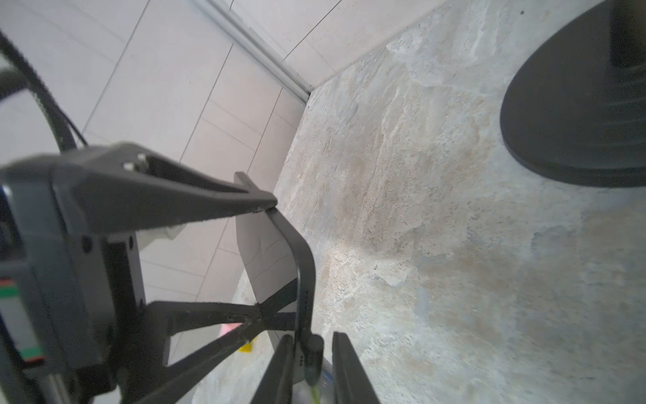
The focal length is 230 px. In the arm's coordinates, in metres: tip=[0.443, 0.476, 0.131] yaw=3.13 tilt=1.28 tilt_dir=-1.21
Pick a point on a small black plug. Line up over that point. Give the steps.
Small black plug: at (313, 353)
Where the gripper would land: (444, 365)
Error right in the image: about 0.006 m, after correcting for the viewing angle (in raw pixels, the point is left of the landing spot)
Error up in the image: about -0.005 m, after correcting for the viewing angle (in raw pixels, the point is above the landing spot)
Image right, in the arm's axes = (cos(yaw), sin(yaw)) = (cos(3.13), sin(3.13)) = (-1.000, 0.012)
Image up, in the arm's axes = (-sin(yaw), cos(yaw)) = (-0.012, -1.000)
Move = error right * image right + error up * image up = 0.006 * (-1.000, 0.012) + (-0.005) * (-0.012, -1.000) = (-0.006, 0.005) m
Goal = tip + move = (0.443, 0.476) + (-0.006, 0.005) = (0.437, 0.481) m
Length of the move = sqrt((-0.006)^2 + 0.005^2) = 0.008 m
Lined up already (within 0.02 m)? 0.008 < 0.02, so yes
